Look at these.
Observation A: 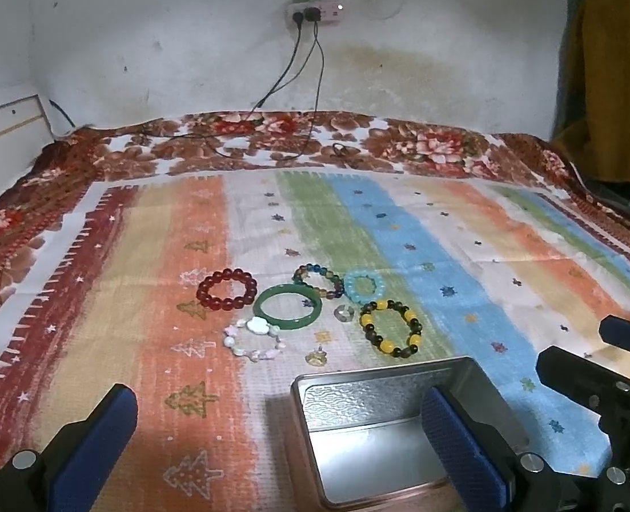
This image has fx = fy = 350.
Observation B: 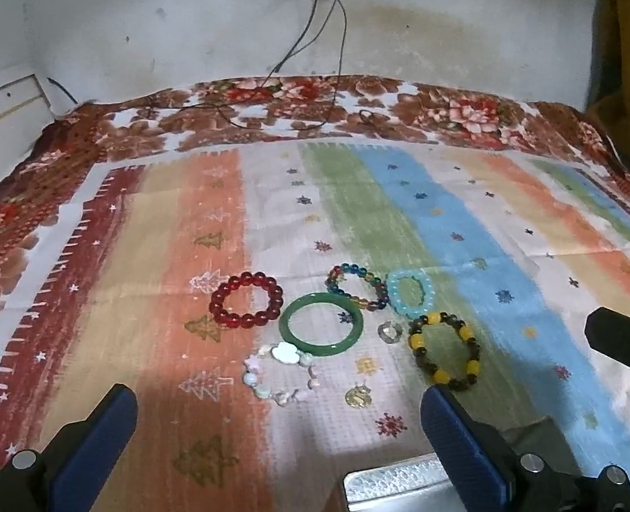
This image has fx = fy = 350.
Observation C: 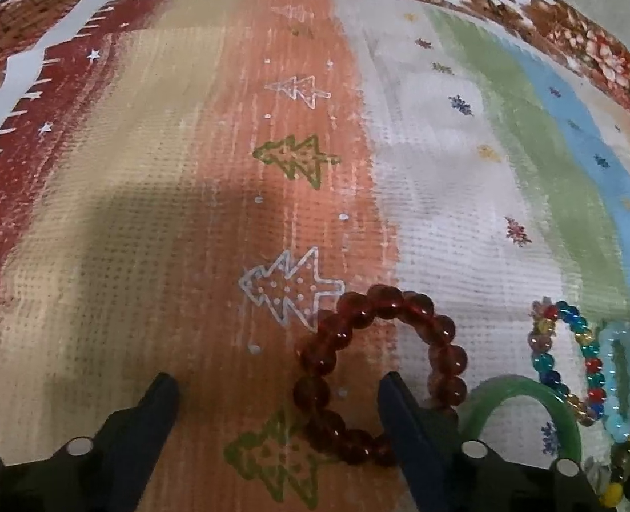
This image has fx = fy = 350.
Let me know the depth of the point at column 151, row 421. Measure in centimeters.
8.4 centimetres
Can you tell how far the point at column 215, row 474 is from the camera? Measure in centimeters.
9.9 centimetres
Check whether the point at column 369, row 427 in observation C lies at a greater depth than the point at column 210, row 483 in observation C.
yes
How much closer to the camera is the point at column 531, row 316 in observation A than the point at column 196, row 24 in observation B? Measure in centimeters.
45.9 centimetres
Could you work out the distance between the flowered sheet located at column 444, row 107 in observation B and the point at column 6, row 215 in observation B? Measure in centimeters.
112.3 centimetres
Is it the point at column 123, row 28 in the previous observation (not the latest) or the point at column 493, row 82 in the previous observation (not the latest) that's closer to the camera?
the point at column 123, row 28 in the previous observation (not the latest)
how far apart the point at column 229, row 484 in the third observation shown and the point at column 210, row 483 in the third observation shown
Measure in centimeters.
0.7 centimetres
